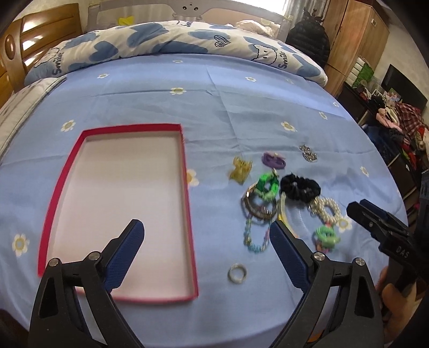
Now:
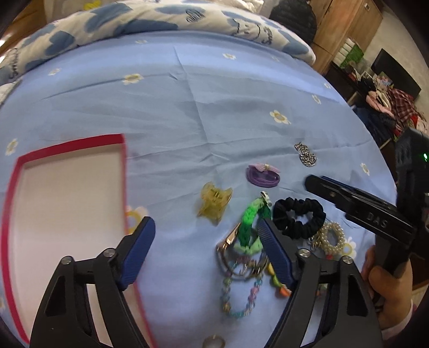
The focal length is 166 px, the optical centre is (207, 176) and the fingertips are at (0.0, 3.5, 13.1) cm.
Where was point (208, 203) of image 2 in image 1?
[237, 169]
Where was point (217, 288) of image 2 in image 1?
[241, 226]
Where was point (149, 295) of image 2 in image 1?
[193, 225]
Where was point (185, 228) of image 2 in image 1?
[221, 184]
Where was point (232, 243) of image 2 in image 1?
[252, 196]
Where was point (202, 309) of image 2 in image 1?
[229, 240]
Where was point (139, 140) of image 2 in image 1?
[188, 131]
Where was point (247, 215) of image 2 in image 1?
[262, 176]
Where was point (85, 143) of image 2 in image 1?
[148, 127]
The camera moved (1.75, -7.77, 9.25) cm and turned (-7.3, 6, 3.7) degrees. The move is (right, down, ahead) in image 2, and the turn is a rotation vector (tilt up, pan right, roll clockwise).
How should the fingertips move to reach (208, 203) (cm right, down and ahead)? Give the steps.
In image 1: (237, 169)
Lens distortion: small
Without the rotation = (237, 169) rotated by (7.3, -6, -3.7) degrees = (218, 146)
Shift in y = 146 - 203 = -57 px
Pixels from centre = 146 - 176 = -30 px
Depth = (focal length * move down - pixels from centre * move ahead) / shift = (166 * (-7.77) - (-30) * 9.25) / (-57) = (-1289.82 - (-277.5)) / (-57) = -1012.32 / (-57) = 17.8 cm
Right of the camera = (x - centre x) * depth / focal length = (208 - 207) * 17.8 / 166 = 0.1 cm
Down from the camera = (y - centre y) * depth / focal length = (203 - 176) * 17.8 / 166 = 2.9 cm
From the fingertips = (right, down, depth) - fingertips = (0.1, 2.9, 17.8) - (0.0, 3.5, 13.1) = (0.1, -0.6, 4.7) cm
Would closing now pinch that exact spot? no
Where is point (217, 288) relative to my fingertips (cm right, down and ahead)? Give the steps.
In image 1: (241, 226)
Lens distortion: too large to triangulate
Depth by eye ≈ 14.4 cm
Right of the camera ≈ 1.1 cm
Down from the camera ≈ 11.7 cm
From the fingertips = (right, down, depth) - fingertips = (1.1, 11.7, 14.4) - (0.0, 3.5, 13.1) = (1.1, 8.2, 1.3) cm
Would closing now pinch that exact spot? no
